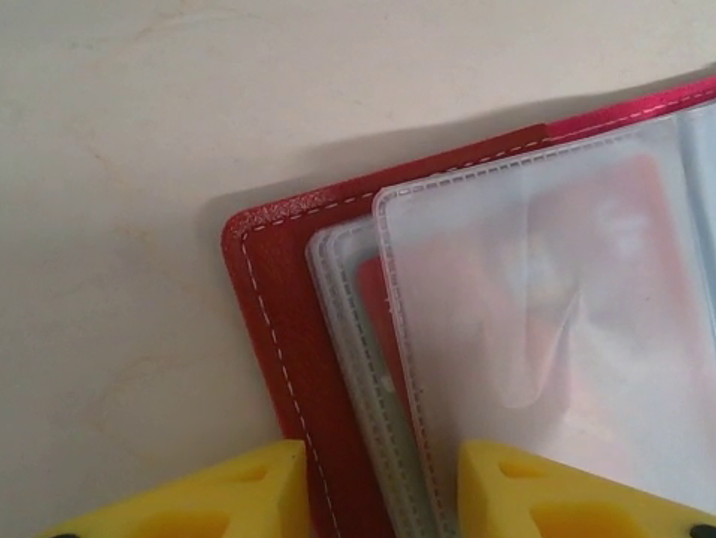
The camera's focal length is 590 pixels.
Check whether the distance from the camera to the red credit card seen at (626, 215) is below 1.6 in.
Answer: Nope.
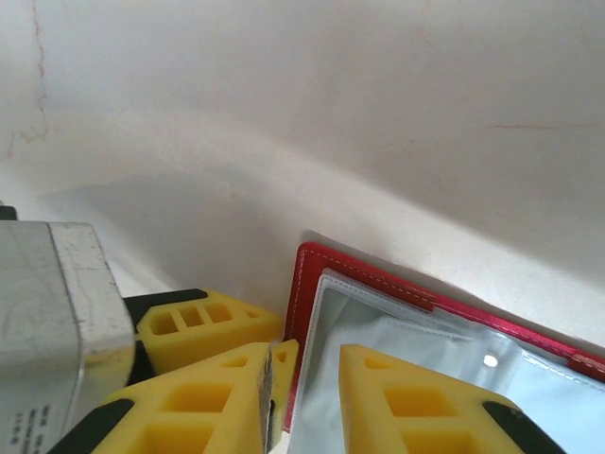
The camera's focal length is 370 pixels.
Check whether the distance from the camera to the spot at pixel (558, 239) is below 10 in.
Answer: Yep.
